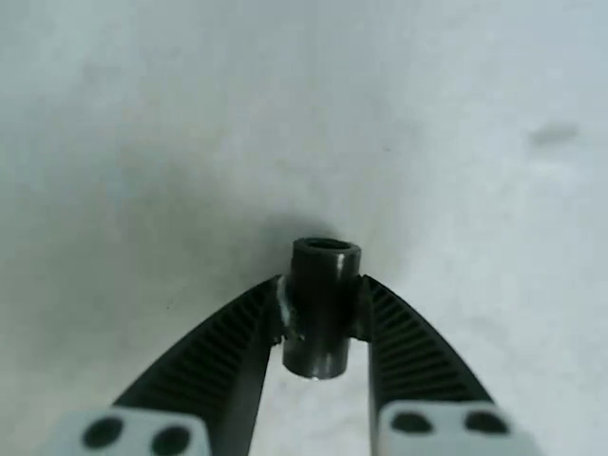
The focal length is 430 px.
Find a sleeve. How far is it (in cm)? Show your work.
Location: (322, 314)
Edge pixels: (303, 376), (328, 239)
Span in the image = √((328 - 303)² + (376 - 239)²) = 139 px
Real span ≈ 4.3 cm
Depth = focal length · real span / span in the image = 430 · 4.3 / 139 = 13.3 cm
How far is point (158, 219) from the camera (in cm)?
14.3
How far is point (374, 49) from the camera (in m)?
0.131
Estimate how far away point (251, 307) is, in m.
0.117
